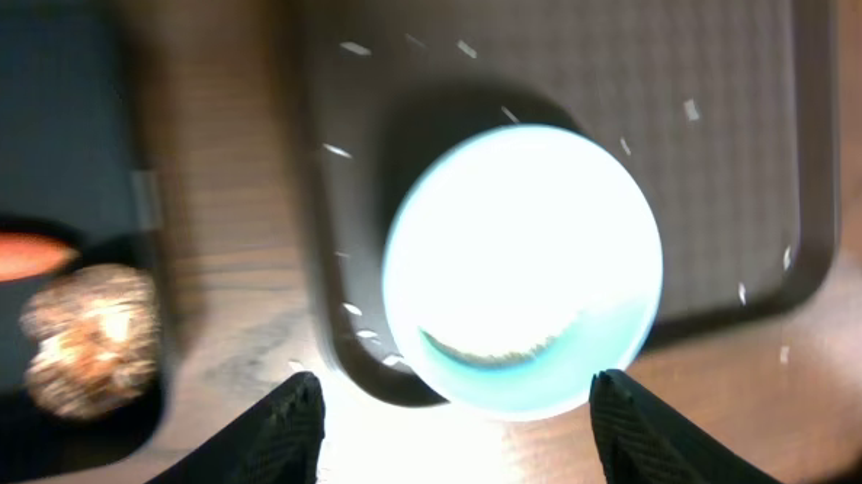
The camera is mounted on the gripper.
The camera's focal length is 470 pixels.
If the carrot slides right in the image, does the sideways gap between it and the light-blue cup get smaller?
yes
From the camera's view, is the claim 'the light-blue cup is not left of the carrot' mistaken?
no
